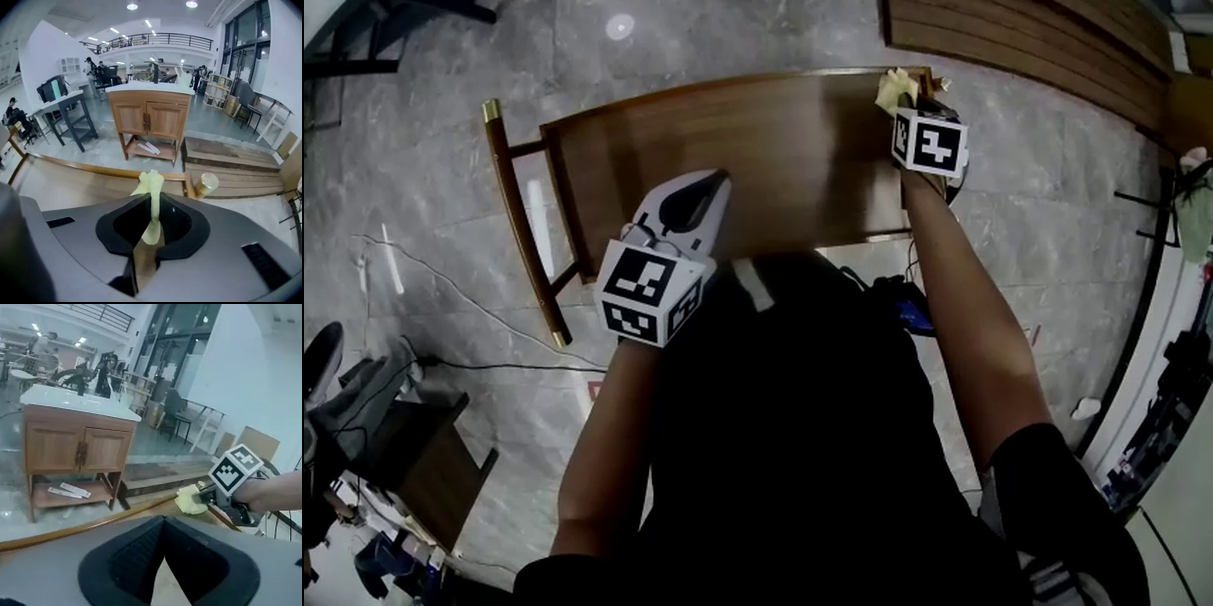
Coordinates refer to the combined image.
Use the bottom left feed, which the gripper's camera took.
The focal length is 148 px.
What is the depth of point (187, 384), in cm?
350.7
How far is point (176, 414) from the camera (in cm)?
225.2
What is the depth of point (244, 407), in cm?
224.8
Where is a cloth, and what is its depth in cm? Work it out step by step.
Pixel: (188, 498)
Endpoints: (183, 487), (195, 515)
Size in pixels = sqrt((195 - 183)**2 + (515 - 487)**2) = 30 px
Actual size ~ 8.3 cm
Distance from the camera = focal length * actual size / size in pixels = 148 * 8.3 / 30 = 40.9 cm
